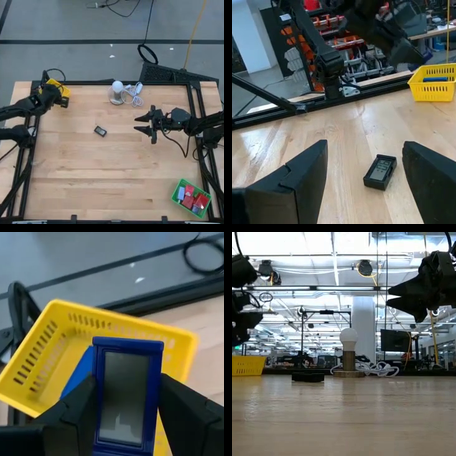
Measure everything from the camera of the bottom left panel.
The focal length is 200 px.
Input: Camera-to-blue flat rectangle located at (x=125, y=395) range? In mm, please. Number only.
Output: 97
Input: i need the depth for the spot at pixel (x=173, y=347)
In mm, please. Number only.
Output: 196
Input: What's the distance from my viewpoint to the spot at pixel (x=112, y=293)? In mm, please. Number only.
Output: 1472
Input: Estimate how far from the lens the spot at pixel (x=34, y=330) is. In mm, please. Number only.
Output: 210
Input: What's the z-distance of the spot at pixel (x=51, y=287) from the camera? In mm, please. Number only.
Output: 1617
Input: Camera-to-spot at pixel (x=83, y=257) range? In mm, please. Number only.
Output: 1738
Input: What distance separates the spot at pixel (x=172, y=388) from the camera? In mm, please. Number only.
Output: 86
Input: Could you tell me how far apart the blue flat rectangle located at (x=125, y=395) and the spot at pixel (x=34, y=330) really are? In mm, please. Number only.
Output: 148
